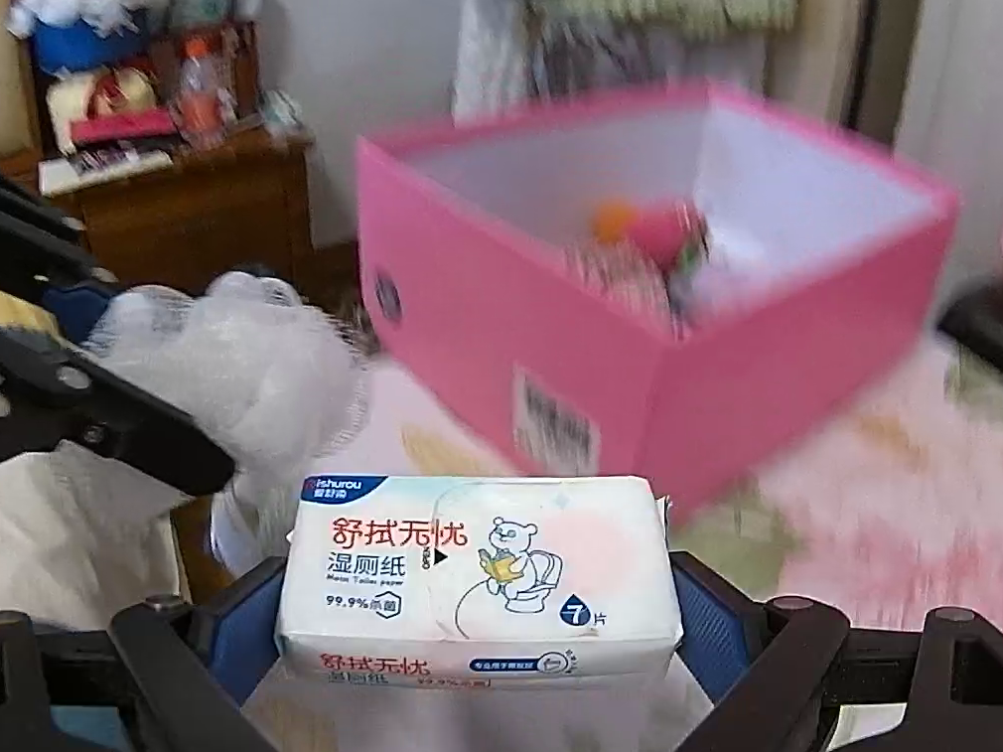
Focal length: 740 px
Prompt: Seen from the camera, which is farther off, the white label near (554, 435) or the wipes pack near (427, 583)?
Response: The white label sits farther back.

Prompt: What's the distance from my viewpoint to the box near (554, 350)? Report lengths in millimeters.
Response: Its depth is about 270mm.

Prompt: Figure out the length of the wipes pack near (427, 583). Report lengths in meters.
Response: 0.070m or so.

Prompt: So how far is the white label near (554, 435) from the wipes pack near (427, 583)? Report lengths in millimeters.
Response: About 170mm, straight-line.

